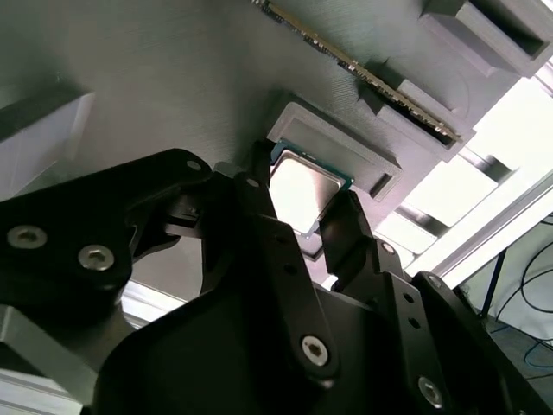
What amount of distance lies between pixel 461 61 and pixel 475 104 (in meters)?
0.020

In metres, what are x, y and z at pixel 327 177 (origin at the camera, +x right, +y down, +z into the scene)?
(0.022, -0.012, 0.144)

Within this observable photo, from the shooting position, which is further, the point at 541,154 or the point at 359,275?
the point at 541,154

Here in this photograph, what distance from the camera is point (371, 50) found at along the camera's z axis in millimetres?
128

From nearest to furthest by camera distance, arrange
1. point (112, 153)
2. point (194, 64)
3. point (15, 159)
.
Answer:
1. point (15, 159)
2. point (194, 64)
3. point (112, 153)

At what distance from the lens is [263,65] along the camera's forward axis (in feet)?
0.430

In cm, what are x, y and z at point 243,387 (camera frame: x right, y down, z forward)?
(-0.6, 3.2, 5.9)

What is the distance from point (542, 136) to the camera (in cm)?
15.5

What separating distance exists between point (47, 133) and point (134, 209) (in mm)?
64

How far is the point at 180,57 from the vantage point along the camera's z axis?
0.129m

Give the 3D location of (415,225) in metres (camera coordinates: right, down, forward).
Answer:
(0.074, 0.010, 0.182)

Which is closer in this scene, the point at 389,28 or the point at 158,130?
the point at 389,28

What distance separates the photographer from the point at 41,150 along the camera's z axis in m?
0.123

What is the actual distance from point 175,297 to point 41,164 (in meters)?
0.113

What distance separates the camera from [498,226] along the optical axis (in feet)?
0.600

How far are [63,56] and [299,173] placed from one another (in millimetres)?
102

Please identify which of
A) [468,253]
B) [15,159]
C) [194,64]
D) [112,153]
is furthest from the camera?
[468,253]

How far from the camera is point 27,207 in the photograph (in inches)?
2.75

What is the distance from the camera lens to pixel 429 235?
0.608 feet

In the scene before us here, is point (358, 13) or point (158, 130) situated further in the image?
point (158, 130)

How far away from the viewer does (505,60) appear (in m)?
0.112

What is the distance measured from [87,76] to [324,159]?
0.100 m

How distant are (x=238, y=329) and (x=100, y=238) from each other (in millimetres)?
34
